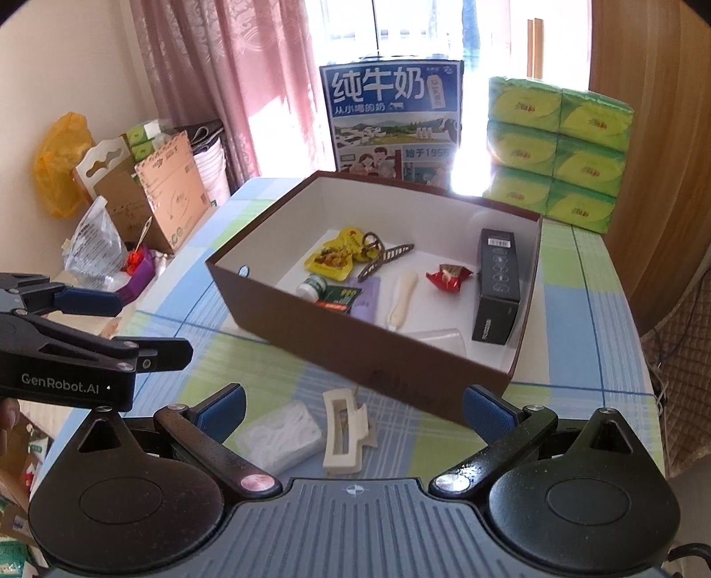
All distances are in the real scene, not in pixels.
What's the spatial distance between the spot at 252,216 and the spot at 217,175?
1039 mm.
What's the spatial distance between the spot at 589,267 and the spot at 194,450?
576 mm.
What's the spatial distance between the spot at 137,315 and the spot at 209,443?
537 mm.
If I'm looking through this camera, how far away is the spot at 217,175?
1446 mm.
